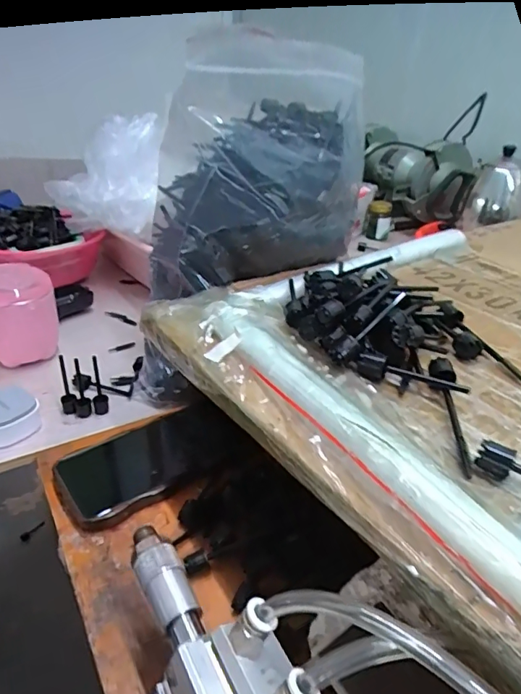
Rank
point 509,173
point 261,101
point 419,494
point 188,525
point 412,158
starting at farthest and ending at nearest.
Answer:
point 412,158, point 509,173, point 261,101, point 188,525, point 419,494

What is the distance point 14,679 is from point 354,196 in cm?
101.2

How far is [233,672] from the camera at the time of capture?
199mm

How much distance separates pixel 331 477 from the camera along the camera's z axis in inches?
9.03

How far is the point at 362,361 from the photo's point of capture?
29.9cm

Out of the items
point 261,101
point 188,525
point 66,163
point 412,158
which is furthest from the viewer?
point 66,163

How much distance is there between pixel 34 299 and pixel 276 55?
343 mm

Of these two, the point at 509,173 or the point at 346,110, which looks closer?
the point at 346,110

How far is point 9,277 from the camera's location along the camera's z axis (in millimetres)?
498

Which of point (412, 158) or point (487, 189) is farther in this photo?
point (412, 158)

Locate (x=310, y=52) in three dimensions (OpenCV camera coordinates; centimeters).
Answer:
(4.4, -26.1, 43.3)

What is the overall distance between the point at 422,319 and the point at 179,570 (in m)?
0.23

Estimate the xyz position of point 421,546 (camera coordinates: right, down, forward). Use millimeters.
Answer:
(65, 80, 196)

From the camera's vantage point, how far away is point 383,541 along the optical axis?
0.20 m

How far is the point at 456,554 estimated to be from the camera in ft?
0.62

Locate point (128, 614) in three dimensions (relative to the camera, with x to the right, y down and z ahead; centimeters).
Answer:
(-8.4, 17.0, 31.0)

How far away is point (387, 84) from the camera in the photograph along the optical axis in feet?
4.25

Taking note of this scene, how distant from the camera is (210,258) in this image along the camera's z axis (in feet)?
1.44

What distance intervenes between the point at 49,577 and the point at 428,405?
110.2 cm

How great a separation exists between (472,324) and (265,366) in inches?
6.97

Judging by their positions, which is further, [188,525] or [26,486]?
[26,486]

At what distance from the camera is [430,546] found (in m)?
0.19

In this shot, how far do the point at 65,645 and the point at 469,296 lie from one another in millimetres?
1019
